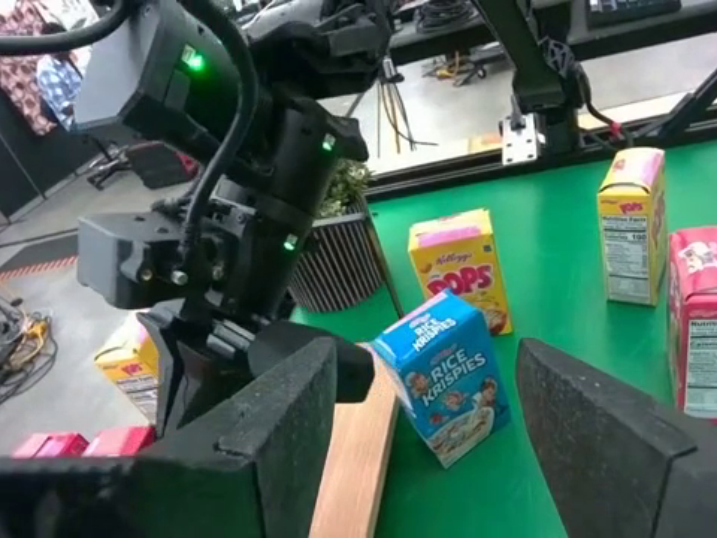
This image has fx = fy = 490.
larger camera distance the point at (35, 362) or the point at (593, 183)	the point at (35, 362)
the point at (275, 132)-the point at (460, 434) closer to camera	the point at (275, 132)
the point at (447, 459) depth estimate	369 millimeters
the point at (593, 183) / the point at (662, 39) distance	521 millimeters
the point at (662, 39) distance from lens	903 millimeters
